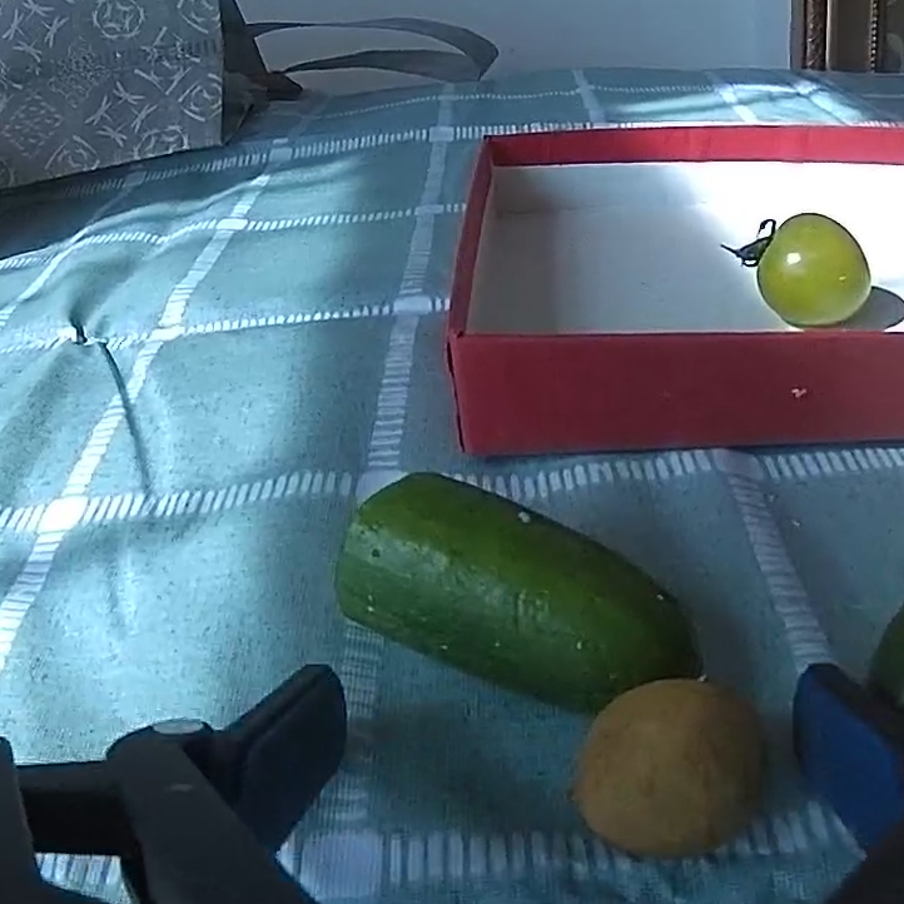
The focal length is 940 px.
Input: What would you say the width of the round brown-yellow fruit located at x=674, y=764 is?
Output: roughly 2.9 centimetres
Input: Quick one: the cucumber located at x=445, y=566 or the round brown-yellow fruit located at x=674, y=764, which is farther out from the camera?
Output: the cucumber
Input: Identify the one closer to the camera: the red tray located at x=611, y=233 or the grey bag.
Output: the red tray
